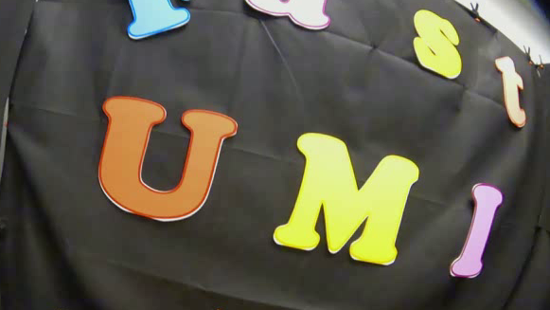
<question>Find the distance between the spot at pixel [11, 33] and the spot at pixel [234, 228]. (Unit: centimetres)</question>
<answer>78.9</answer>
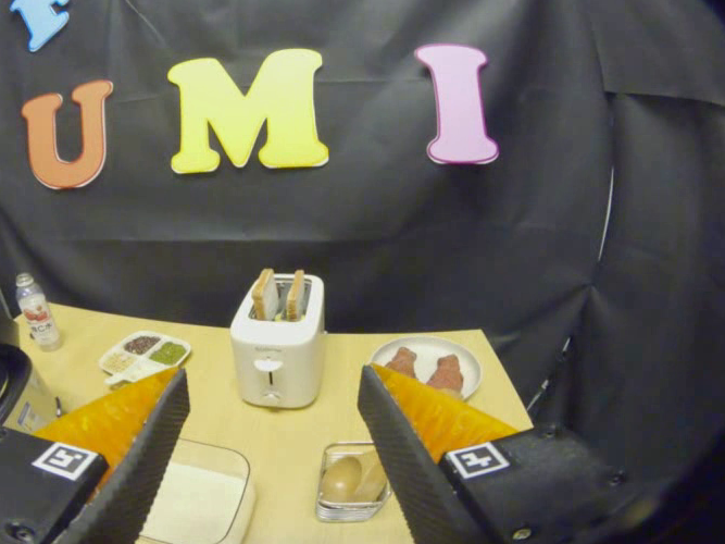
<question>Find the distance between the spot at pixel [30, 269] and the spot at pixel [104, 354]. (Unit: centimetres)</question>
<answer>50.6</answer>
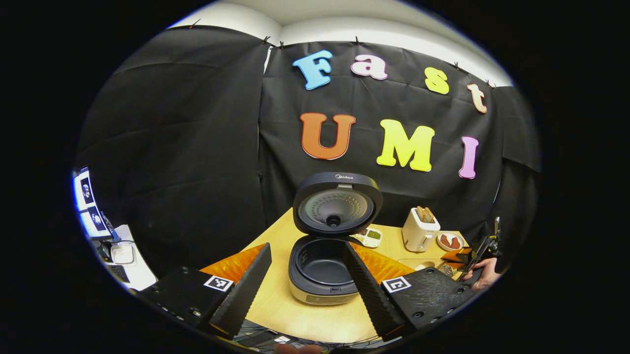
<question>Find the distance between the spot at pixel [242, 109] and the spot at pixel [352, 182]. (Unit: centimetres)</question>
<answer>79.4</answer>
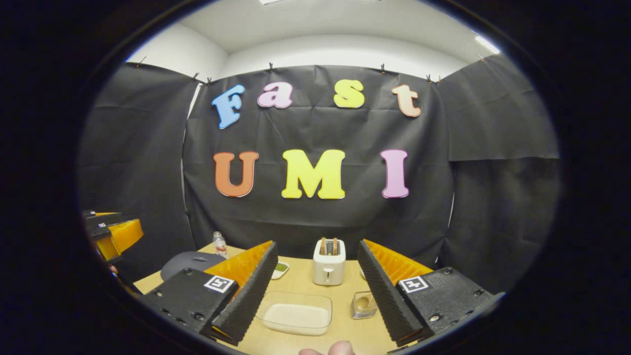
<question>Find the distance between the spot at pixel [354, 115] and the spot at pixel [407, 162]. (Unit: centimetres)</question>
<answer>47.0</answer>
